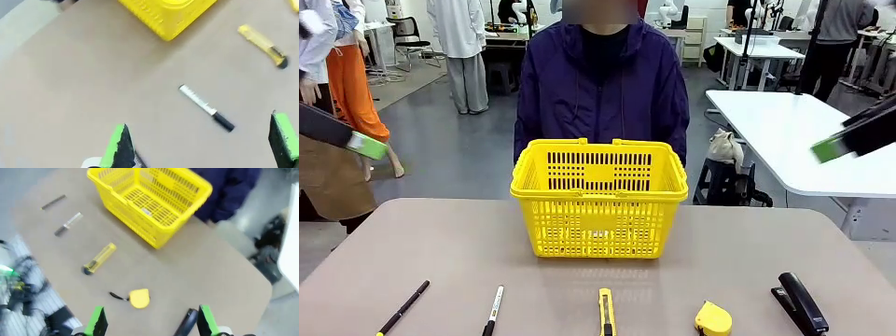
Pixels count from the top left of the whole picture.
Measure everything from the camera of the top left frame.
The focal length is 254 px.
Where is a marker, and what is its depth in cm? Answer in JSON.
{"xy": [206, 108], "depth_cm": 49.5}
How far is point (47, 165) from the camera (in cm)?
40.6
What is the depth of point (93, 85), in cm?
49.5
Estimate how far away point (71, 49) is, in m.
0.53
